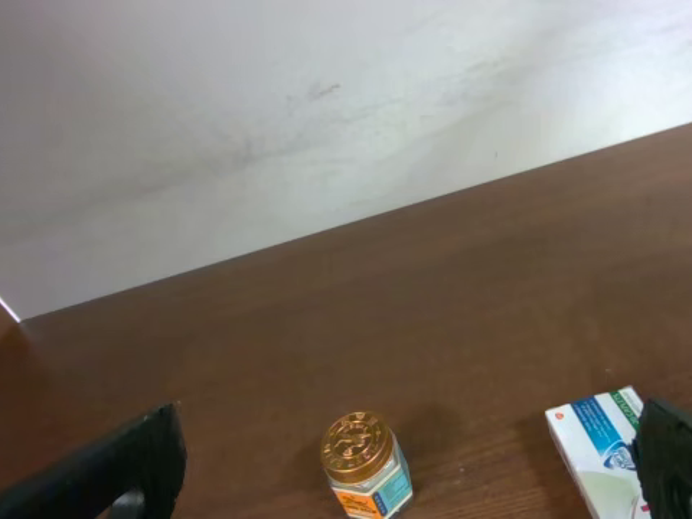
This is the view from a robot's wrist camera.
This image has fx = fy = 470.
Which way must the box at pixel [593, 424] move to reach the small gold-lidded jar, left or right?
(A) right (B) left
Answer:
B
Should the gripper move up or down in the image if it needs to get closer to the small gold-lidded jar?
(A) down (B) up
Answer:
A
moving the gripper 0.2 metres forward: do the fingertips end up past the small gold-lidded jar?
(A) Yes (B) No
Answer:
A
